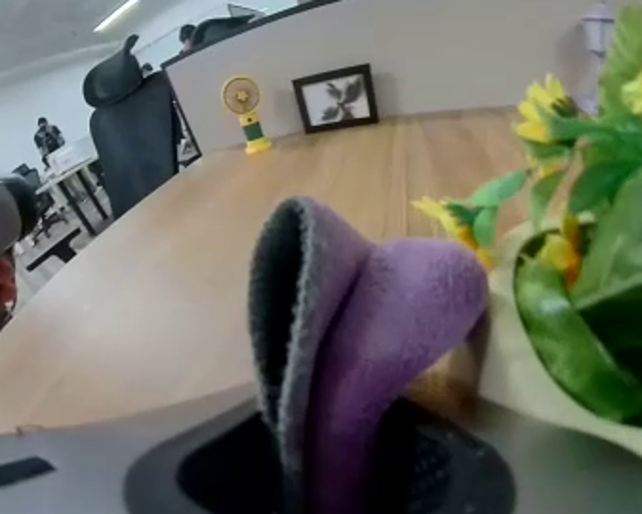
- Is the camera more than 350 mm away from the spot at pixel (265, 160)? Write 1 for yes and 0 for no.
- 1
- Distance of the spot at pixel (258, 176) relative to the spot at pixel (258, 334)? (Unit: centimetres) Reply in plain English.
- The direct distance between the spot at pixel (258, 334) and the spot at pixel (258, 176) works out to 38.9 cm.
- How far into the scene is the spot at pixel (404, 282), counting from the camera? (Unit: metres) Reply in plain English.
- The estimated depth of the spot at pixel (404, 282) from the camera is 0.075 m.
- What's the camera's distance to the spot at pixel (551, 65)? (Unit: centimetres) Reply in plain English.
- From the viewpoint of this photo, the spot at pixel (551, 65) is 36.2 cm away.
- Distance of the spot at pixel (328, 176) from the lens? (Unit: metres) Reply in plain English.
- Along the camera's viewing axis, the spot at pixel (328, 176) is 0.359 m out.
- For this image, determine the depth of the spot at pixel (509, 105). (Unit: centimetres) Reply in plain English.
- Seen from the camera, the spot at pixel (509, 105) lies at a depth of 43.4 cm.
